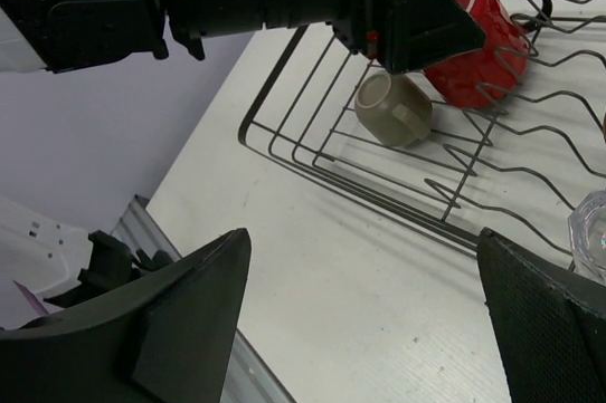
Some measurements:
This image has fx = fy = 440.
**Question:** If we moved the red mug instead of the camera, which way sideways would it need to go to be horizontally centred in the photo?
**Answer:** left

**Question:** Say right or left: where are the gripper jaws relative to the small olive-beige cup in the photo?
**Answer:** left

